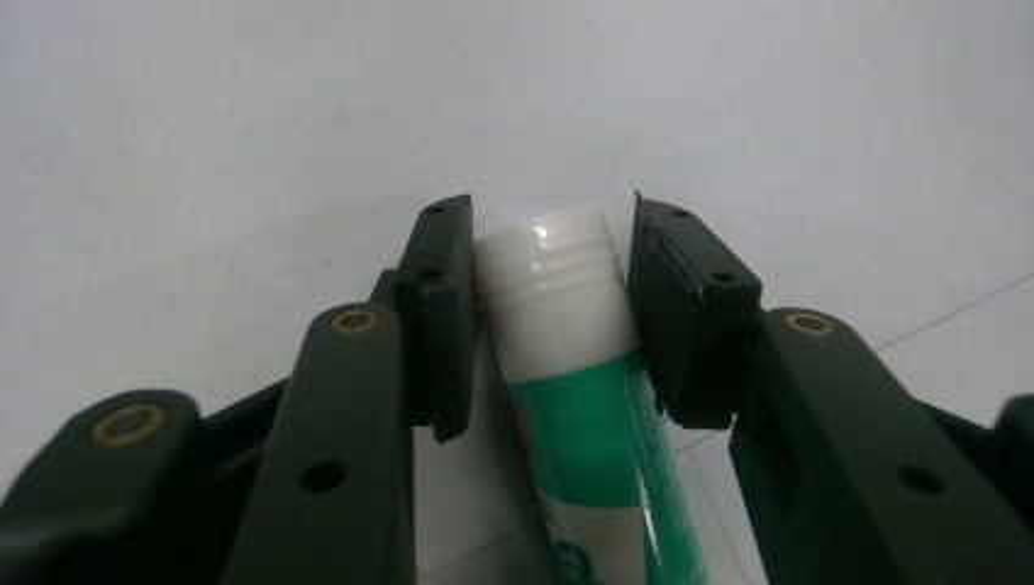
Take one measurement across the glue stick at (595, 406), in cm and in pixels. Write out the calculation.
True size: about 2.1 cm
Edge pixels: (520, 428), (651, 391)
Size in pixels = sqrt((651 - 520)^2 + (428 - 391)^2) = 136 px
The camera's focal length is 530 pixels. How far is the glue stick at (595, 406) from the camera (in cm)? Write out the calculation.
Distance = focal length * true size / size in pixels = 530 * 2.1 / 136 = 8.2 cm
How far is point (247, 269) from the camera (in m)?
0.101
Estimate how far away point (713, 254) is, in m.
0.075
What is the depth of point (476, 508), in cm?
10.3
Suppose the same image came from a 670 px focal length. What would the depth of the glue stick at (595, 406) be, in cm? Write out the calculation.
Distance = focal length * true size / size in pixels = 670 * 2.1 / 136 = 10.3 cm
